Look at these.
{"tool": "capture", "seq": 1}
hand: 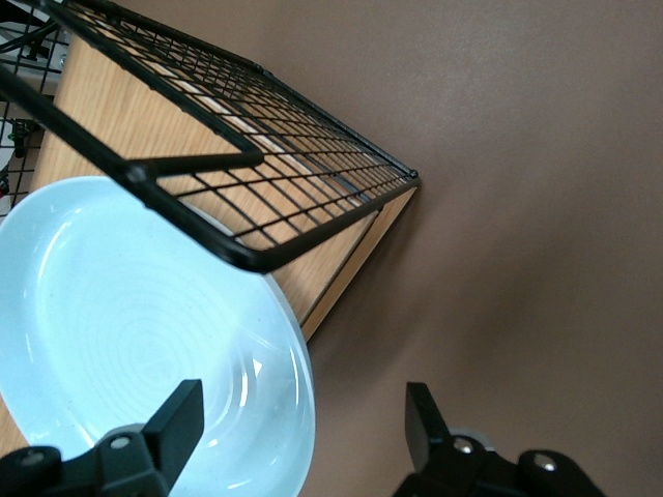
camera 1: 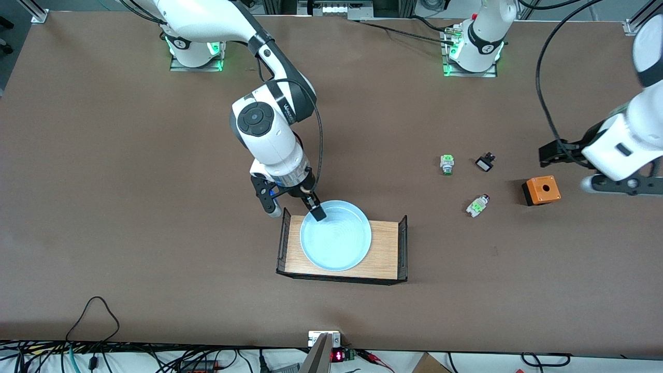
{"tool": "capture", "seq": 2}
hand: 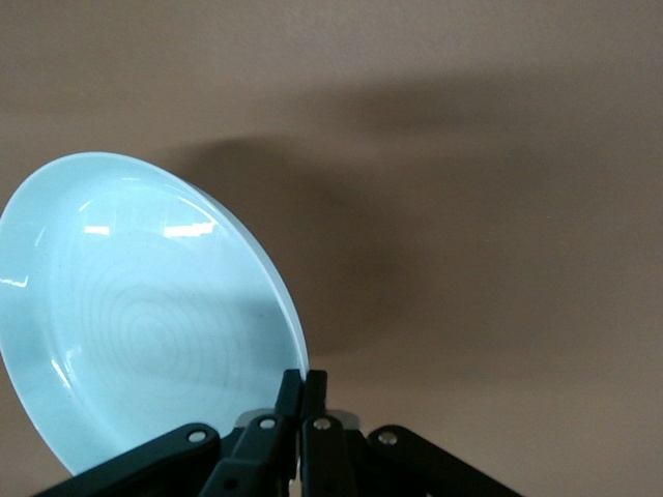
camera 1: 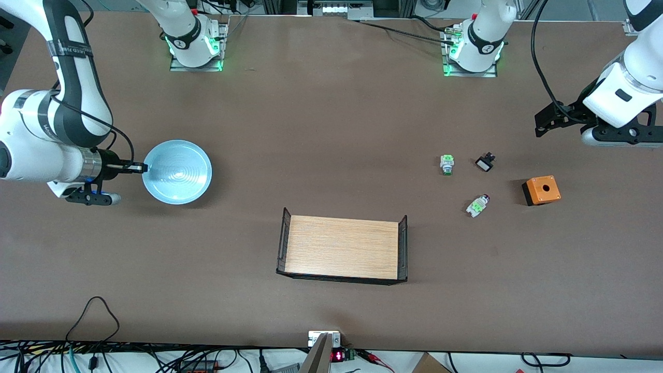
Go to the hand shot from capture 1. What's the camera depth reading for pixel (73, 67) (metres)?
0.176
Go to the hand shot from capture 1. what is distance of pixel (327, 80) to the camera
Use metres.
0.304
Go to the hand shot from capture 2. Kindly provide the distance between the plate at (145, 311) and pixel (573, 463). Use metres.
0.417
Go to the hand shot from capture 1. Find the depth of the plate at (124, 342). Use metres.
0.202
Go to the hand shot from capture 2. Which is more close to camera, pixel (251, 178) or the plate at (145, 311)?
plate at (145, 311)
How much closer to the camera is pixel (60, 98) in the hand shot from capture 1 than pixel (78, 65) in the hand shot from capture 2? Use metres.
0.089
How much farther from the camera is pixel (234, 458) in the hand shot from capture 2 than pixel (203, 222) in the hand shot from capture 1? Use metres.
0.027
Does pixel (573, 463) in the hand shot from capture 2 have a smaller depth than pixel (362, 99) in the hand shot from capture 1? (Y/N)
N
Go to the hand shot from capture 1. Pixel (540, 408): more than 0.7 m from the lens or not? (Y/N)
N
